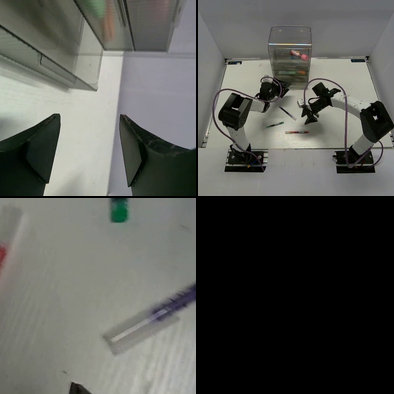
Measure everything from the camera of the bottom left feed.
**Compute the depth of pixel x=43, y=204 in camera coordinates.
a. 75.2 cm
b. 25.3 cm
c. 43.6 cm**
b

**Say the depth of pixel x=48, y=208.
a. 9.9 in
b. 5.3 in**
a

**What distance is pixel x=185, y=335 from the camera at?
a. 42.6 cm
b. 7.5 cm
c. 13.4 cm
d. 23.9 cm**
d

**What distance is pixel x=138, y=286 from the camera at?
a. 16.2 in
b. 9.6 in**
b

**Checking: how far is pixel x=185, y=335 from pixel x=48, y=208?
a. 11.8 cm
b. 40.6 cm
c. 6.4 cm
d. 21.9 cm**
a

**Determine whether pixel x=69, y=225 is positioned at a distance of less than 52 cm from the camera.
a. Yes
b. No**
a

